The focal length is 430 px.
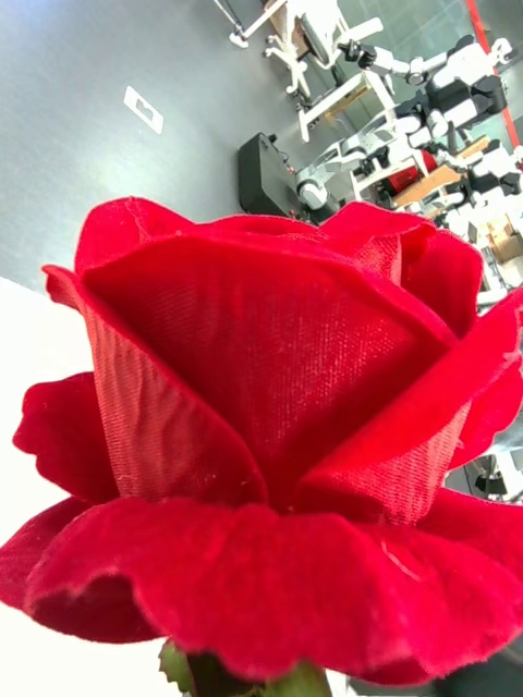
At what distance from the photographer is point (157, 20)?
265.8 cm

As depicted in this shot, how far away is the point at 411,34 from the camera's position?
5.353m

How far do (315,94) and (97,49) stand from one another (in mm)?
3408

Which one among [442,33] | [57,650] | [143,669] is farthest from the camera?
[442,33]

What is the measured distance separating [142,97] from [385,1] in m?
4.557

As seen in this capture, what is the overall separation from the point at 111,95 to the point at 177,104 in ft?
1.867

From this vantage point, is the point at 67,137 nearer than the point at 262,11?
Yes

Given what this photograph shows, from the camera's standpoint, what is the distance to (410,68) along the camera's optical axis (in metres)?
2.525

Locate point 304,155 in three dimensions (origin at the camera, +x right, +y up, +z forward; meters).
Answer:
(0.431, 1.846, 4.050)

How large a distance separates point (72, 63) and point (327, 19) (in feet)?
11.022

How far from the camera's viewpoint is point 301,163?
386.2 centimetres

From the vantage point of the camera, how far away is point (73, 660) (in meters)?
0.370

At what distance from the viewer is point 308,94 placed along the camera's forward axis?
15.253ft

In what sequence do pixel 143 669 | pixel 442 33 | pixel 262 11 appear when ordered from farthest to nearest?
1. pixel 442 33
2. pixel 262 11
3. pixel 143 669

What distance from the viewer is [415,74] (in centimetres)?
250.4

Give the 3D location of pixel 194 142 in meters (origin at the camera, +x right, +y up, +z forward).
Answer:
(-0.373, 1.195, 2.453)

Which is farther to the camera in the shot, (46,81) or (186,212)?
(186,212)

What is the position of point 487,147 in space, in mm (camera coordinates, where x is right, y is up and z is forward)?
(1841, 1626, 3409)

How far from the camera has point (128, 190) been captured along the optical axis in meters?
1.830

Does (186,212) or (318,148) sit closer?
(186,212)

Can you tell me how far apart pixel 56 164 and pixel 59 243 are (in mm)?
345

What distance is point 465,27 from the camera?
5194 mm

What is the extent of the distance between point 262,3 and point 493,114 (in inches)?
143.95
